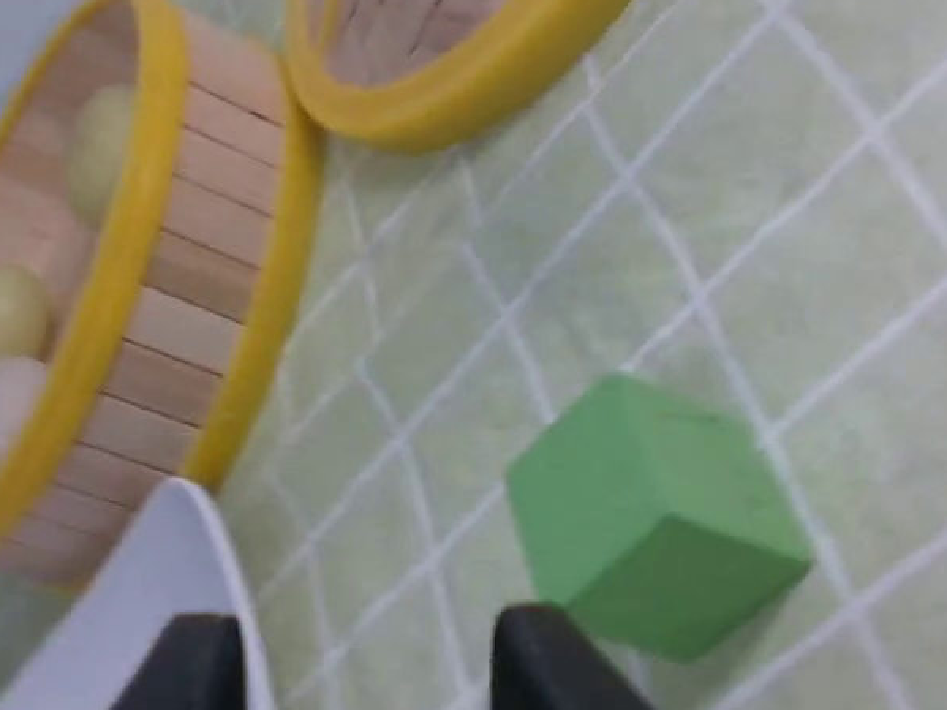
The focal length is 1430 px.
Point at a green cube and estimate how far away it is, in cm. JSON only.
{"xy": [663, 544], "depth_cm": 24.5}
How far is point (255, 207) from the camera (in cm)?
46.8
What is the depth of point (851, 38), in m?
0.291
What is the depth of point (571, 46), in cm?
37.1
